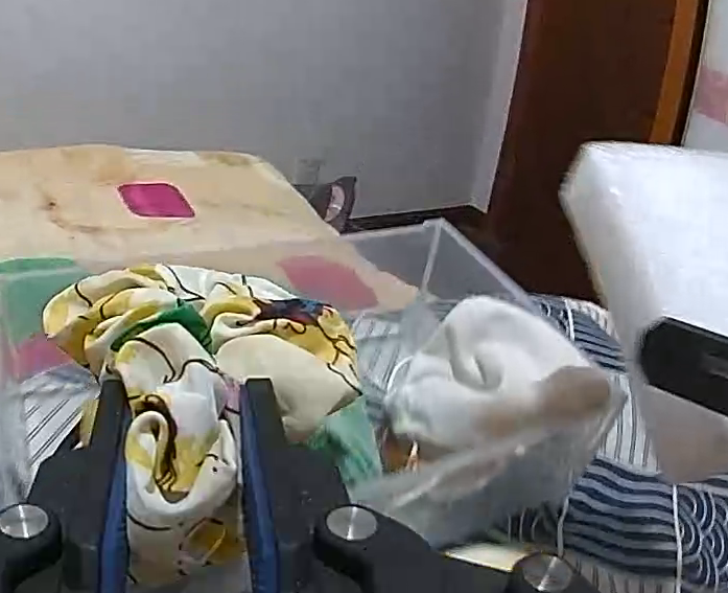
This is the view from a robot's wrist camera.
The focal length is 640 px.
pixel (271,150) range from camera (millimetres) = 1881
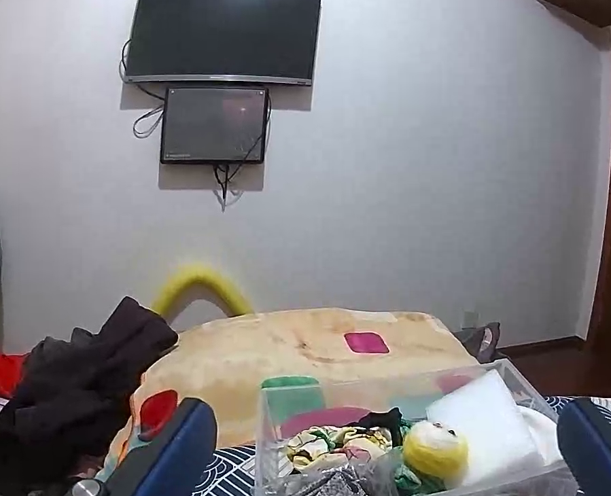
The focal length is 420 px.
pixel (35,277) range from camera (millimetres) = 1470
